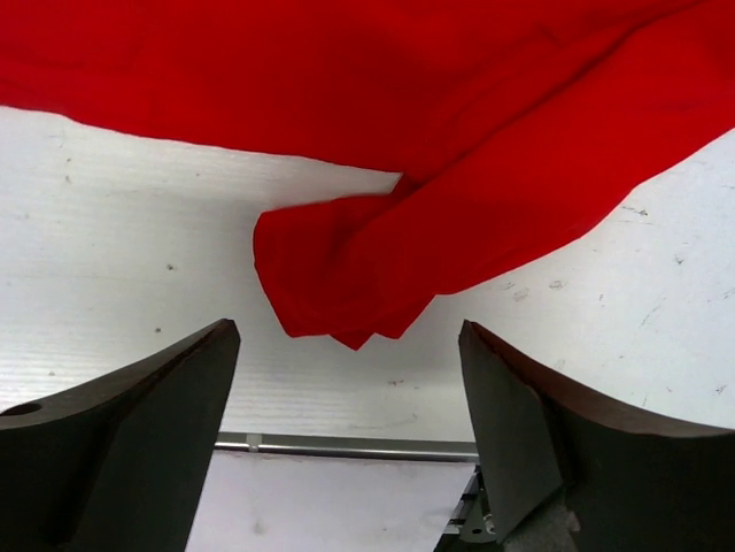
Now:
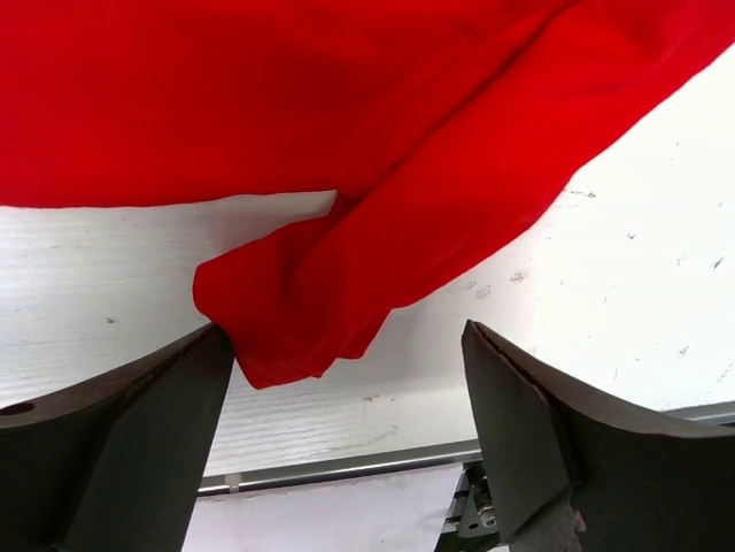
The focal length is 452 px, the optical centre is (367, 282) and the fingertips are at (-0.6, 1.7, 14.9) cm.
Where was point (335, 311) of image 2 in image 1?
[378, 286]
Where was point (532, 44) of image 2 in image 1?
[609, 55]
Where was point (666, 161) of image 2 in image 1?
[728, 190]
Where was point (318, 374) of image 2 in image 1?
[354, 346]
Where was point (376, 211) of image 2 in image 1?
[433, 197]
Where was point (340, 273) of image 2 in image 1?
[390, 250]
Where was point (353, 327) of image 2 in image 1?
[392, 305]
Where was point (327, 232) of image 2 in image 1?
[386, 210]
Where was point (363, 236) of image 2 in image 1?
[417, 219]
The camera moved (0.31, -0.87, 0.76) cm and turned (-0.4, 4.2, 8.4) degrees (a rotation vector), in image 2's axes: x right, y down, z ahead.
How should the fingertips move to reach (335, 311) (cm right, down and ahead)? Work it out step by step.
Match in image 1: (378, 286)
Lens distortion: small
Corrected for the turn = (378, 286) rotated by (0.4, -4.2, -8.4) degrees = (345, 284)
Disparity in y = 284 − 311 = -27 px
Pixels from centre = 284 − 282 = 2 px
Depth = (focal length × move down − pixels from centre × move ahead) / disparity = (452 × (-0.87) − 2 × 0.76) / (-27) = (-393.24 − 1.52) / (-27) = -394.76 / (-27) = 14.6 cm
Right of the camera = (x − centre x) × depth / focal length = (335 − 367) × 14.6 / 452 = -1.0 cm
Down from the camera = (y − centre y) × depth / focal length = (311 − 282) × 14.6 / 452 = 0.9 cm
Offset = (right, down, depth) − fingertips = (-1.0, 0.9, 14.6) − (-0.6, 1.7, 14.9) = (-0.4, -0.8, -0.3) cm
If I closed now, would that point be between the fingertips? yes
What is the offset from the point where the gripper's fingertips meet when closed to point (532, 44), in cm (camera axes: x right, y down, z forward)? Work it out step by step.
Match in image 1: (609, 55)
Lens distortion: small
Corrected for the turn = (609, 55) rotated by (0.4, -4.2, -8.4) degrees = (534, 29)
Disparity in y = 29 − 44 = -15 px
Pixels from centre = 29 − 282 = -253 px
Depth = (focal length × move down − pixels from centre × move ahead) / disparity = (452 × (-0.87) − (-253) × 0.76) / (-15) = (-393.24 − (-192.28)) / (-15) = -200.96 / (-15) = 13.4 cm
Right of the camera = (x − centre x) × depth / focal length = (532 − 367) × 13.4 / 452 = 4.9 cm
Down from the camera = (y − centre y) × depth / focal length = (44 − 282) × 13.4 / 452 = -7.1 cm
Offset = (right, down, depth) − fingertips = (4.9, -7.1, 13.4) − (-0.6, 1.7, 14.9) = (5.5, -8.8, -1.5) cm
If I closed now, would that point be between the fingertips? no
